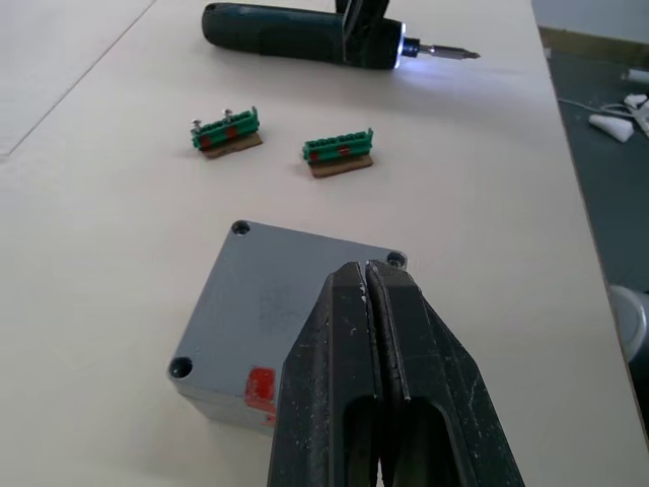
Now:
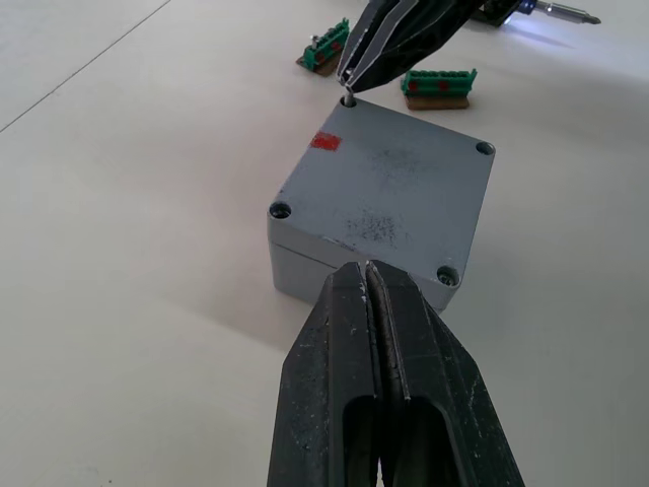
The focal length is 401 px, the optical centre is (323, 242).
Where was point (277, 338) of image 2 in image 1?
[213, 474]
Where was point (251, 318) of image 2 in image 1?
[182, 457]
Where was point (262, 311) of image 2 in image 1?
[192, 446]
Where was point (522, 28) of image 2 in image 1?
[411, 69]
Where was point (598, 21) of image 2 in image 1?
[478, 55]
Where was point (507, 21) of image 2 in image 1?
[397, 65]
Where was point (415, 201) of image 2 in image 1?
hidden
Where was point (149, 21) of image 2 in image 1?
[28, 127]
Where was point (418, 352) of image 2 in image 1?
on the gripper
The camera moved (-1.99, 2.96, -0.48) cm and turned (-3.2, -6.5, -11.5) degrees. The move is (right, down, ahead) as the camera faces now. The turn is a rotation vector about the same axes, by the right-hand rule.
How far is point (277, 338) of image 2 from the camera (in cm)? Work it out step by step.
Match in image 1: (213, 474)
Lens distortion: small
Corrected for the turn = (213, 474) rotated by (3.2, 6.5, 11.5) degrees = (224, 419)
Shift in y = 419 - 338 = 81 px
Pixels from centre = 419 - 242 = 177 px
Depth = (focal length * move down - pixels from centre * move ahead) / shift = (401 * 2.96 - 177 * (-0.48)) / 81 = (1186.96 - (-84.96)) / 81 = 1271.92 / 81 = 15.7 cm
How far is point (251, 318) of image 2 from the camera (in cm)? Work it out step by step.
Match in image 1: (182, 457)
Lens distortion: small
Corrected for the turn = (182, 457) rotated by (3.2, 6.5, 11.5) degrees = (199, 396)
Shift in y = 396 - 318 = 78 px
Pixels from centre = 396 - 242 = 154 px
Depth = (focal length * move down - pixels from centre * move ahead) / shift = (401 * 2.96 - 154 * (-0.48)) / 78 = (1186.96 - (-73.92)) / 78 = 1260.88 / 78 = 16.2 cm
